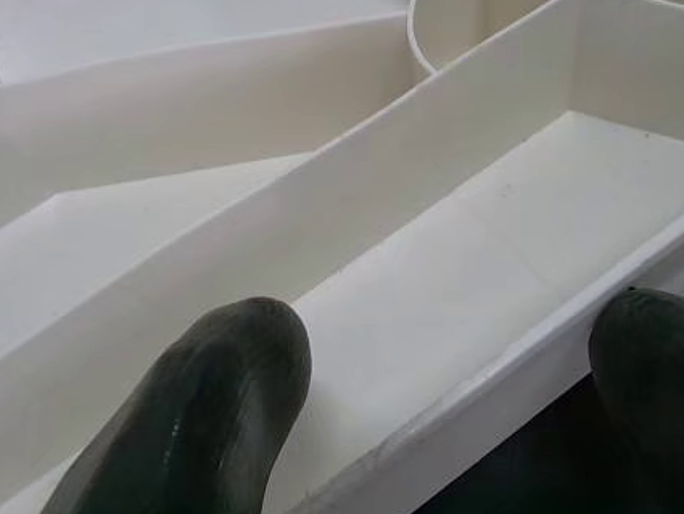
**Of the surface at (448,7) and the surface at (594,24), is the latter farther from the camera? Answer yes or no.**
no

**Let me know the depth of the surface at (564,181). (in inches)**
5.1 inches

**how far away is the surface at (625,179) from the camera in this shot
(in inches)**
4.9 inches

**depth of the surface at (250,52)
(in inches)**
5.6 inches

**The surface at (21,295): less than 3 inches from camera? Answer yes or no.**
no

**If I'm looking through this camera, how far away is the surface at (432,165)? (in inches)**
5.1 inches

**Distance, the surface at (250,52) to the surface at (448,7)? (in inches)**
1.8 inches

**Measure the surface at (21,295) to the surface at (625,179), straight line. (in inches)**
4.9 inches

